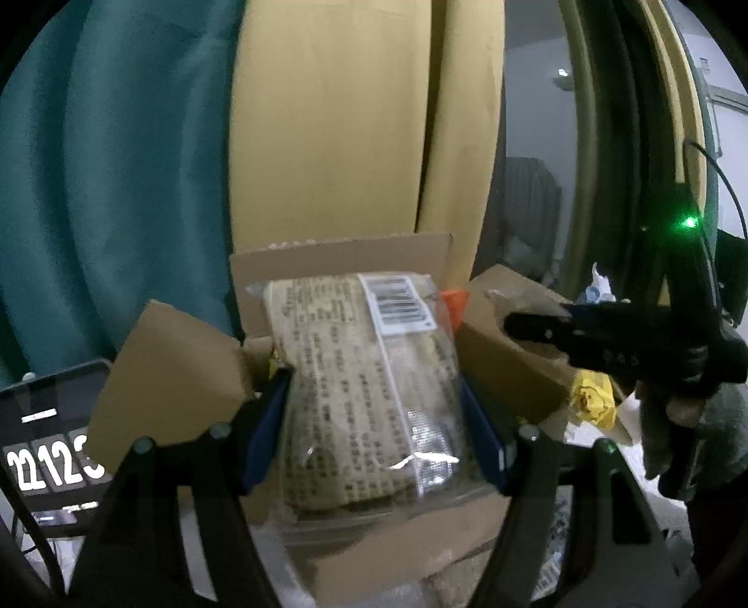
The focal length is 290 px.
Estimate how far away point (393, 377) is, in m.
0.107
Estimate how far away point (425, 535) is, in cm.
14.5
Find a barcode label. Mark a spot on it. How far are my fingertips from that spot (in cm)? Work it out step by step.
Where the fingertips would meet: pixel (371, 377), depth ≈ 13.1 cm
Barcode label: pixel (398, 309), depth ≈ 12.6 cm
Forward = object depth − fingertip depth = 12.6 − 13.1 = -0.5 cm
Right of the fingertips ≈ 1.2 cm
Down from the fingertips ≈ -3.2 cm
Distance = √(forward² + right² + down²) = √((-0.5)² + 1.2² + (-3.2)²) = 3.5 cm
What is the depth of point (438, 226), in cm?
33.1
